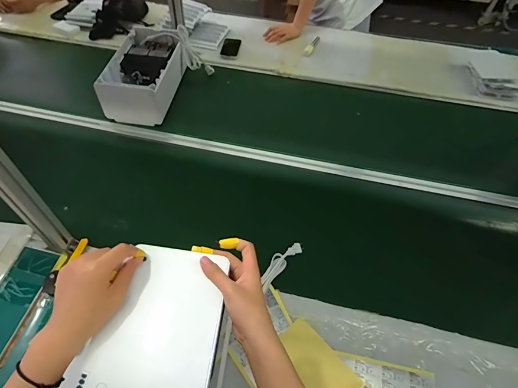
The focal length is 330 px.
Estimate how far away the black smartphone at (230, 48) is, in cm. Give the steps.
Edges: (221, 47), (239, 47)
Physical size across the view ≈ 7.4 cm
Apparent size = 239 − 221 = 18 px
Distance = focal length × physical size / apparent size = 330 × 7.4 / 18 = 135.7 cm
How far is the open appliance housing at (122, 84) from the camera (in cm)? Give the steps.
Edges: (159, 31), (119, 123)
Physical size across the view ≈ 33.8 cm
Apparent size = √((159 − 119)² + (123 − 31)²) = 100 px
Distance = focal length × physical size / apparent size = 330 × 33.8 / 100 = 111.5 cm
